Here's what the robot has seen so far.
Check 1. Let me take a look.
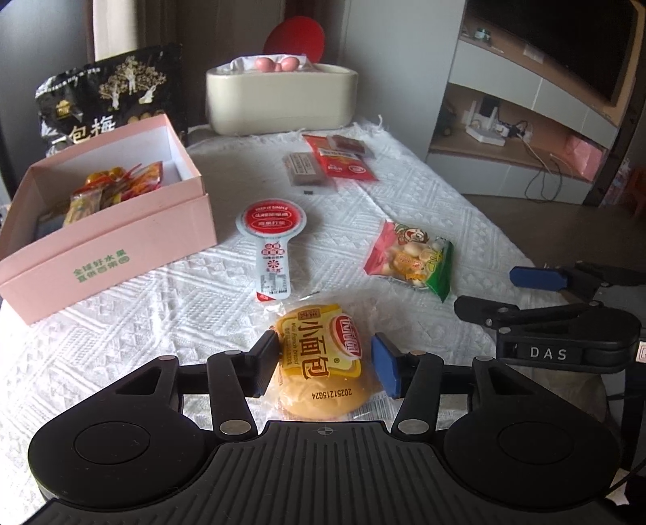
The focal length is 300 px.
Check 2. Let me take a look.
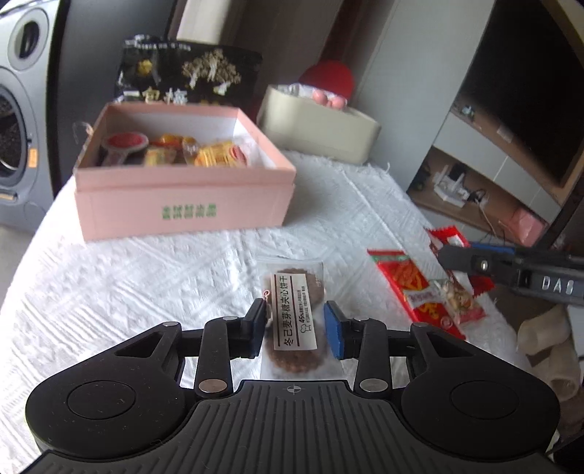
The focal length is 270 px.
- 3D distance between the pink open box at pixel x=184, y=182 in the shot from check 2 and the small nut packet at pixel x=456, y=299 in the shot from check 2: 12 inches.
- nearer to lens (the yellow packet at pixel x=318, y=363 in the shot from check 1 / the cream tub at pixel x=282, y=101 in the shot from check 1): The yellow packet.
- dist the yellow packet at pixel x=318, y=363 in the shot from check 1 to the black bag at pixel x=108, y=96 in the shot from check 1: 17 inches.
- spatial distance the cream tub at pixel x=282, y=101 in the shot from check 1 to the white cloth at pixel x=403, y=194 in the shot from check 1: 9 inches.
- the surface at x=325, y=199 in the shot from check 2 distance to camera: 15 inches.
